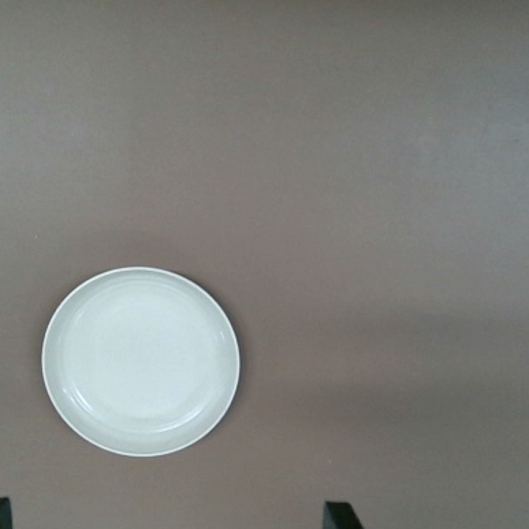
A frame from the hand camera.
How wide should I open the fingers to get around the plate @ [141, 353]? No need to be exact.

20 centimetres, roughly.

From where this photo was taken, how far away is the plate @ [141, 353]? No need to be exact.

Roughly 55 centimetres from the viewpoint.

